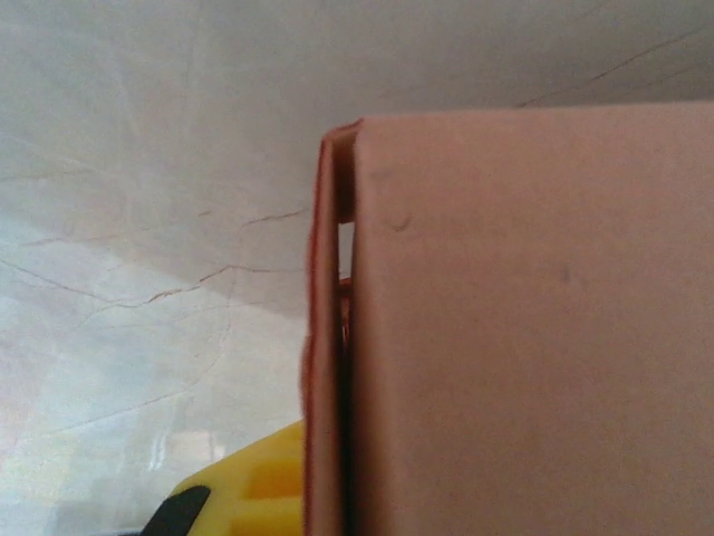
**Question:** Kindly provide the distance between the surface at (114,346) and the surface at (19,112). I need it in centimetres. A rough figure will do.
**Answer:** 8 centimetres

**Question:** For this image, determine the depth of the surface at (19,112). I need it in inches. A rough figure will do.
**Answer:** 3 inches

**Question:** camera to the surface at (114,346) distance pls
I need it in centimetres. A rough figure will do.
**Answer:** 14 centimetres

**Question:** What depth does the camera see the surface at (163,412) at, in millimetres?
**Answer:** 171 millimetres

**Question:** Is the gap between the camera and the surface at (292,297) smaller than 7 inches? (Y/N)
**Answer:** Y

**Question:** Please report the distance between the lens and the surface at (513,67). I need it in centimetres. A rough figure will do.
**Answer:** 7 centimetres

